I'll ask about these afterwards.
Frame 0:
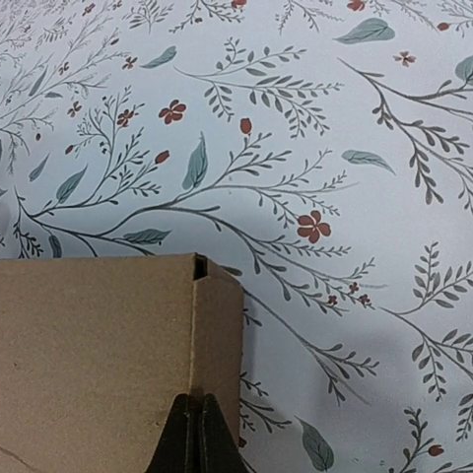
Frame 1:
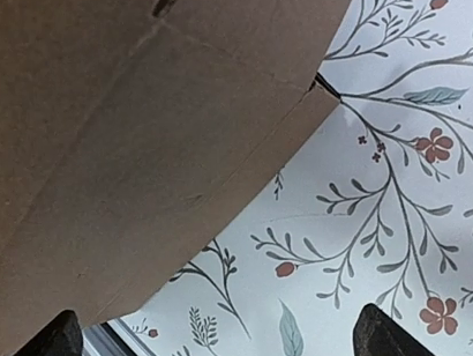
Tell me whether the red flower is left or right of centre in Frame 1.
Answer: right
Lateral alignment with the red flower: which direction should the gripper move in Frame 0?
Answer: right
